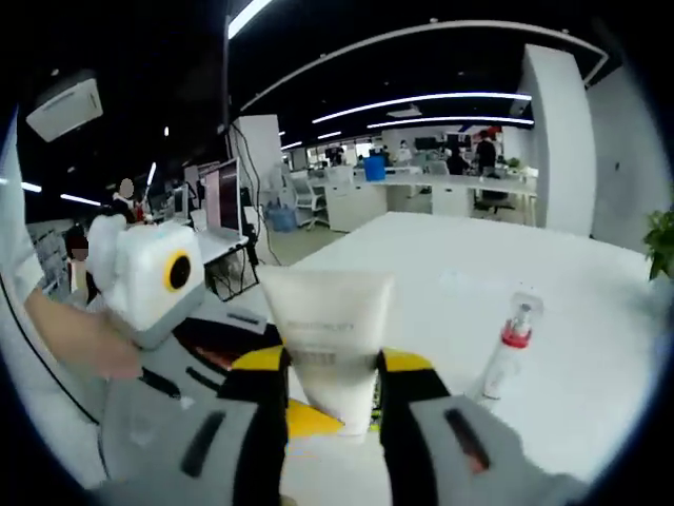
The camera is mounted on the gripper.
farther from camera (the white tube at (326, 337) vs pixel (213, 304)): pixel (213, 304)
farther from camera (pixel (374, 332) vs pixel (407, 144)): pixel (407, 144)
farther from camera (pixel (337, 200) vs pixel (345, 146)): pixel (345, 146)
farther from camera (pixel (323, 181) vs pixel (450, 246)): pixel (323, 181)
